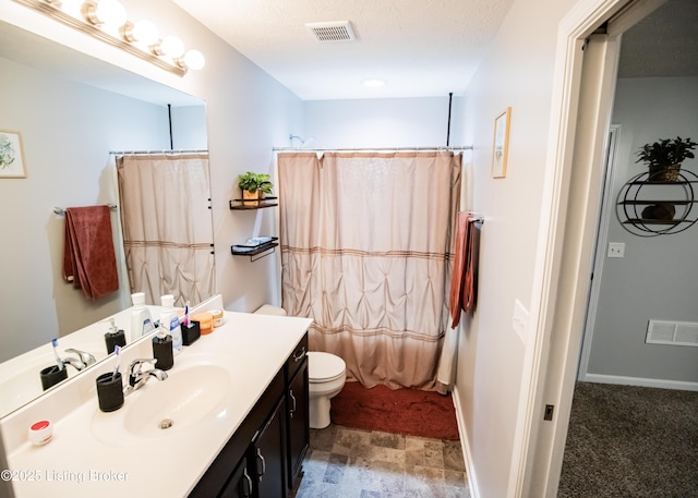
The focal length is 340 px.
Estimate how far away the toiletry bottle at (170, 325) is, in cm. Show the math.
Edges: (165, 294), (174, 355)
Actual size ≈ 27.7 cm
Size in the image = √((174 - 165)² + (355 - 294)²) = 62 px
Distance from the camera = focal length × actual size / size in the image = 340 × 27.7 / 62 = 151.9 cm
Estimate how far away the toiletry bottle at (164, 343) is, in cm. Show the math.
Edges: (160, 319), (166, 371)
Actual size ≈ 21.2 cm
Size in the image = √((166 - 160)² + (371 - 319)²) = 52 px
Distance from the camera = focal length × actual size / size in the image = 340 × 21.2 / 52 = 138.6 cm
